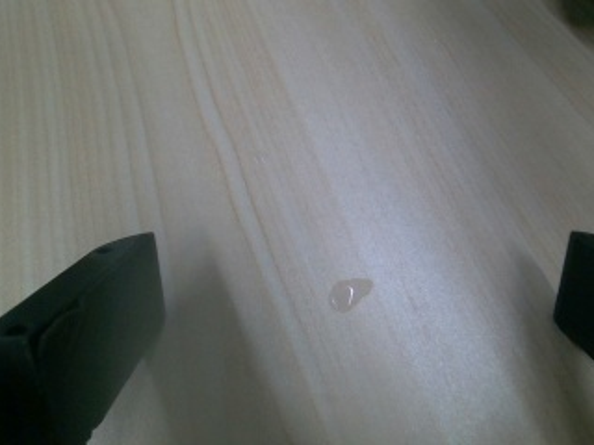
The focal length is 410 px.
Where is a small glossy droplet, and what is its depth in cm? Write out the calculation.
Pixel: (351, 290)
Edges: (332, 306), (363, 279)
Span in pixels = sqrt((363 - 332)^2 + (306 - 279)^2) = 41 px
Real span ≈ 1.0 cm
Distance = focal length * real span / span in pixels = 410 * 1.0 / 41 = 10.0 cm
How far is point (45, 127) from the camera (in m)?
0.123
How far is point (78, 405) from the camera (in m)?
0.060
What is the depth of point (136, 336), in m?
0.074
